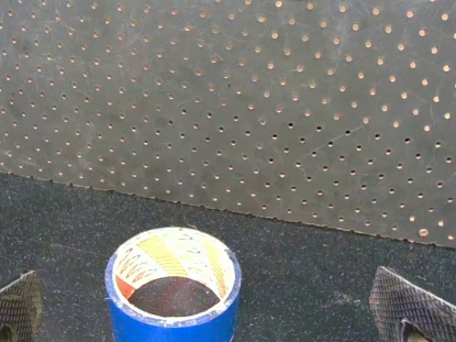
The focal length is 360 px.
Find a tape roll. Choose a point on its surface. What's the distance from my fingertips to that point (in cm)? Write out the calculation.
Where the fingertips would meet: at (208, 274), depth: about 9.9 cm
Tape roll: at (173, 253), depth: about 28.5 cm
Ahead = object depth - fingertip depth = 28.5 - 9.9 = 18.6 cm
Right of the fingertips: about -2.7 cm
Down from the fingertips: about 4.0 cm
Total distance = sqrt(ahead^2 + right^2 + down^2) = sqrt(18.6^2 + (-2.7)^2 + 4.0^2) = 19.2 cm
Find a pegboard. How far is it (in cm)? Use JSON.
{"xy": [344, 107], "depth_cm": 31.6}
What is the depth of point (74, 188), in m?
0.412
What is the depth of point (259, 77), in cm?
32.3
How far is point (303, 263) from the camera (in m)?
0.325
